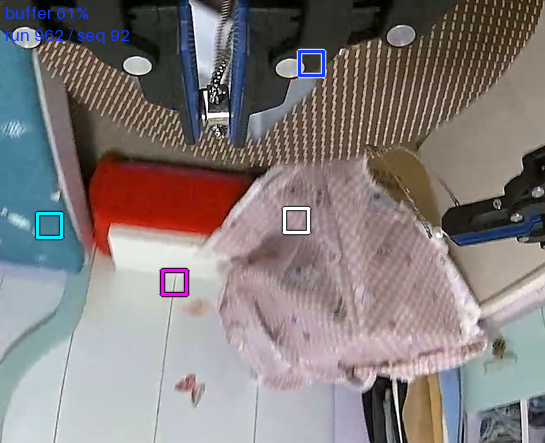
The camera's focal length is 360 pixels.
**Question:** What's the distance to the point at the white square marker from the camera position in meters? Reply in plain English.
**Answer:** Depth: 1.133 meters.

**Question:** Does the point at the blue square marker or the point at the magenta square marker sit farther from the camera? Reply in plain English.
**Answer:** I think the point at the magenta square marker.

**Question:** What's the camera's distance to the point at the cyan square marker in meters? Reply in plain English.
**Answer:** I'd say 1.075 meters.

